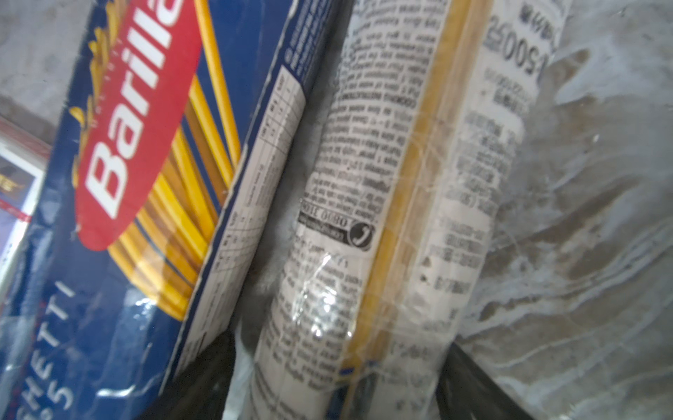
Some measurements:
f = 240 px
Query: From where the fingers are now, what move reaches the Barilla spaghetti box at x=192, y=79? Give all three directions.
Result: left by 35 millimeters, up by 88 millimeters, forward by 8 millimeters
